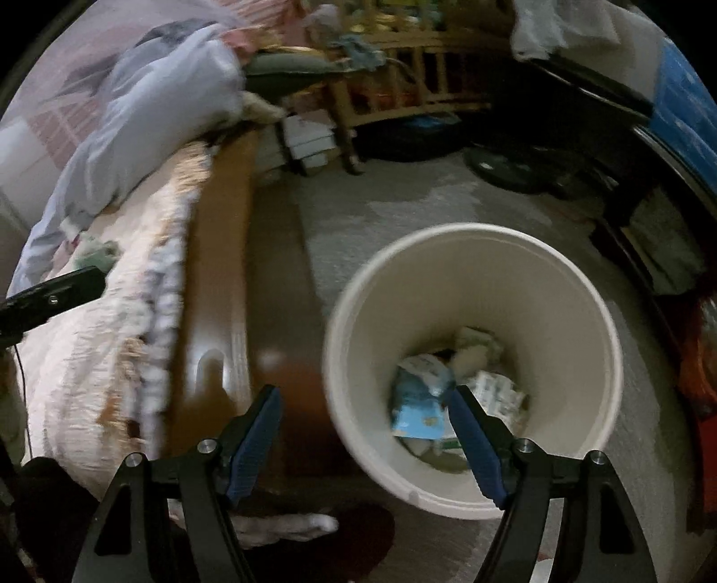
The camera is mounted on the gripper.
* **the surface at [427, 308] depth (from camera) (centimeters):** 34
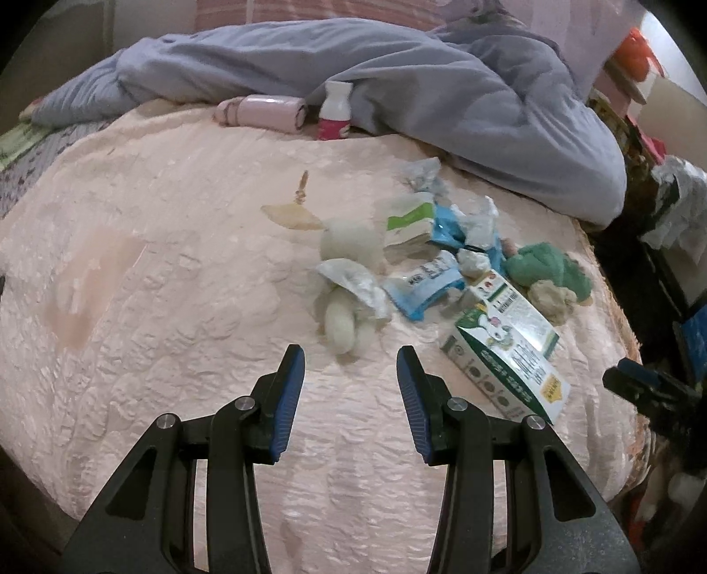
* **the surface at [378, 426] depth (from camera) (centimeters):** 17
